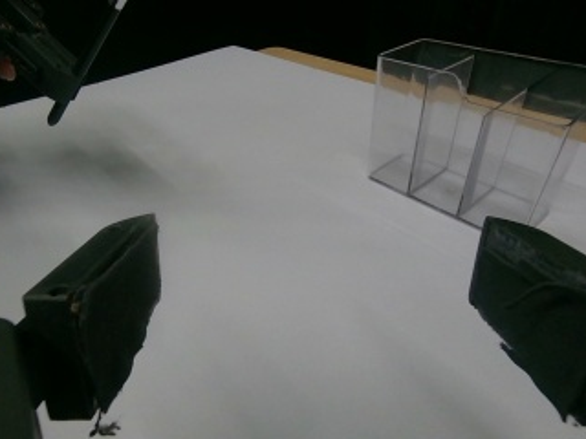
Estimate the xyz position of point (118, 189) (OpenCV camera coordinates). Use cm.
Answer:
(-15.4, -2.7, 34.2)

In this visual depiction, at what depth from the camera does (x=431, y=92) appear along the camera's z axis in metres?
0.266

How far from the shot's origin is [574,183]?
1.065 ft

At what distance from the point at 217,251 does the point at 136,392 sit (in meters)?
0.106

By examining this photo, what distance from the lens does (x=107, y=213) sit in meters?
0.315

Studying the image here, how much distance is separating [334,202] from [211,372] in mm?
166

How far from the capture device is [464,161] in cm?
27.2

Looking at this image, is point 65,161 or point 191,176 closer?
point 191,176

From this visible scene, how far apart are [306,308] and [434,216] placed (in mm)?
129

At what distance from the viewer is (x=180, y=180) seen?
1.148 ft

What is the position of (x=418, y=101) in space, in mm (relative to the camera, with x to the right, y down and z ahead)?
(85, -81, 276)

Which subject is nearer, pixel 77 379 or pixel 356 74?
pixel 77 379

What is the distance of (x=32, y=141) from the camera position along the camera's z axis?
1.381 ft

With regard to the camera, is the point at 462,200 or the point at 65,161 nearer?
the point at 462,200

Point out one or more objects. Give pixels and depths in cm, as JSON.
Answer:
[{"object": "organizer", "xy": [484, 128], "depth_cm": 25.2}, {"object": "pen", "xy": [86, 63], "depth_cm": 24.7}]

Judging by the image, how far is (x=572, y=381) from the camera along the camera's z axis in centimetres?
6.8

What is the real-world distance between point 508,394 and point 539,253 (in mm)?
150

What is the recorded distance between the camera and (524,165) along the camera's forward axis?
0.247 metres
